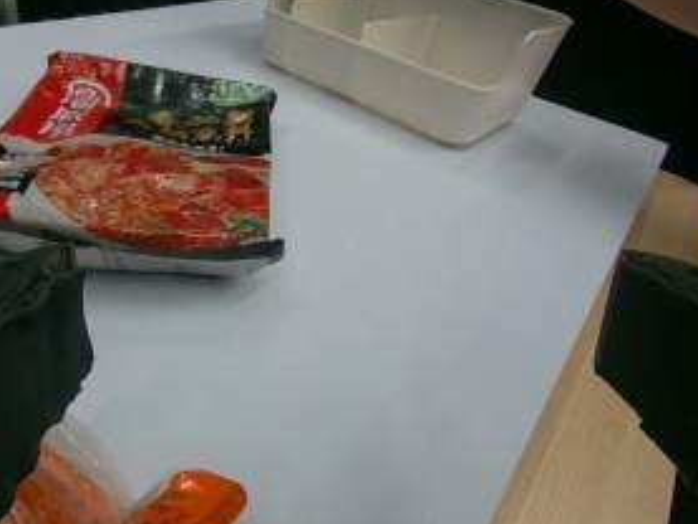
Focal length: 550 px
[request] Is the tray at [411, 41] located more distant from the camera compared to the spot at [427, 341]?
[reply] Yep
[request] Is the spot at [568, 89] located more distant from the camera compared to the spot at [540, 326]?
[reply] Yep
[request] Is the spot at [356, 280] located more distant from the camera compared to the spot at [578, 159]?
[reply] Nope
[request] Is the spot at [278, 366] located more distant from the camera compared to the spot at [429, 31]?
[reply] Nope
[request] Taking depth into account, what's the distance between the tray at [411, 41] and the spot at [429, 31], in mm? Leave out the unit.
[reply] 33
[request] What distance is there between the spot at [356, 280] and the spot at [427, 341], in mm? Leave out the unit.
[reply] 47
